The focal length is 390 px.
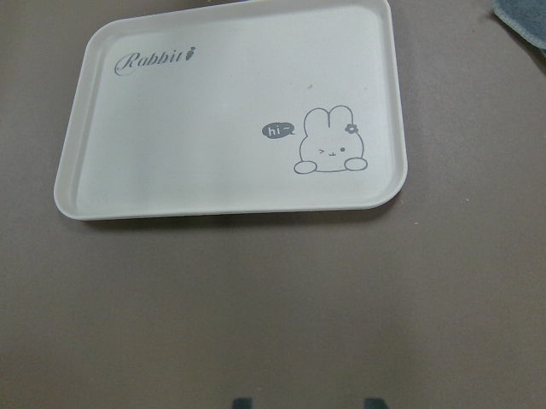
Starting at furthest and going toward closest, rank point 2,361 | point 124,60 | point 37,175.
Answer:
point 124,60, point 37,175, point 2,361

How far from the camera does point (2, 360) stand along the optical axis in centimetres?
32.2

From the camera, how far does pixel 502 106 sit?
1.038 feet

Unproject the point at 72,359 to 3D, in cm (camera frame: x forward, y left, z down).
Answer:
(31.2, 16.0, 12.4)

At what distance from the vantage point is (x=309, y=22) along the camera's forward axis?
38.1 cm

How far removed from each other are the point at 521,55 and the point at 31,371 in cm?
47.7

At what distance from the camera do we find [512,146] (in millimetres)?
304

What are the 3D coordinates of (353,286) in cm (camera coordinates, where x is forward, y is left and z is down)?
(29.0, -5.9, 6.2)

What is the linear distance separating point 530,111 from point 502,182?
0.07 m

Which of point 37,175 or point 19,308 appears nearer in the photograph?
point 19,308

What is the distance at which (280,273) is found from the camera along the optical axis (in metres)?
0.30

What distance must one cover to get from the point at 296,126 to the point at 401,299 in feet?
0.54

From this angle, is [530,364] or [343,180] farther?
[343,180]

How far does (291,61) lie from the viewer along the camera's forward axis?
0.37 metres

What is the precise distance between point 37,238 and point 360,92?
0.32m

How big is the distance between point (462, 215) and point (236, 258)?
6.89 inches

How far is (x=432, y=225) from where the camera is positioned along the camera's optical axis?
0.29 metres

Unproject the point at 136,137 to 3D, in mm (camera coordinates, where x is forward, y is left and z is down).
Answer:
(373, 130, -62)

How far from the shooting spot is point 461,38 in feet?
1.13

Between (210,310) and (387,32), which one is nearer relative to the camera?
(210,310)

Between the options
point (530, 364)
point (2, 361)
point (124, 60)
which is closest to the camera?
point (530, 364)

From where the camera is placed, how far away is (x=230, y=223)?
0.33m

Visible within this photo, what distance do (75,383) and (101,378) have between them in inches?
0.86
